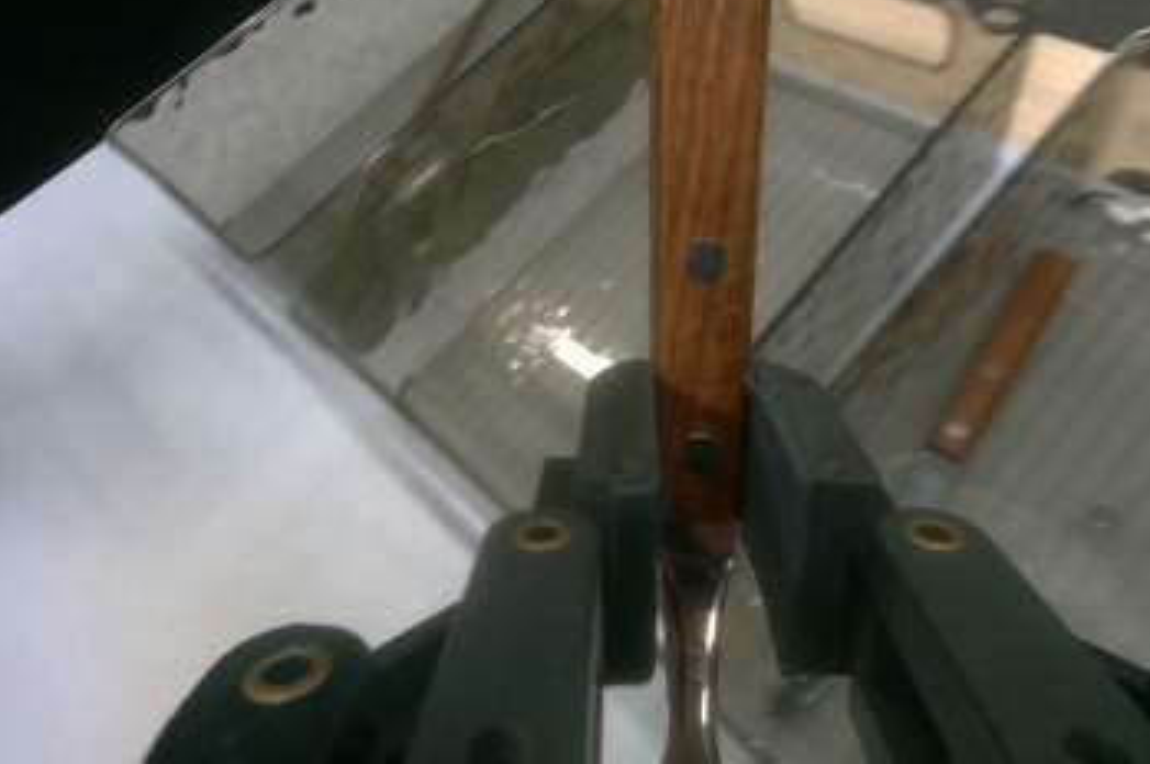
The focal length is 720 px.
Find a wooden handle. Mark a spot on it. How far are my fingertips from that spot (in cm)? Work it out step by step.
Where the fingertips would meet: at (691, 424), depth ≈ 11.2 cm
Wooden handle: at (703, 222), depth ≈ 8.2 cm
Forward = object depth - fingertip depth = 8.2 - 11.2 = -3.0 cm
Right of the fingertips ≈ -0.1 cm
Down from the fingertips ≈ -2.5 cm
Total distance = sqrt(forward^2 + right^2 + down^2) = sqrt((-3.0)^2 + (-0.1)^2 + (-2.5)^2) = 3.9 cm
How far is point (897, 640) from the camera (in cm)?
6.2
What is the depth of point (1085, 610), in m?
0.226
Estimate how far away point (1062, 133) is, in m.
0.239
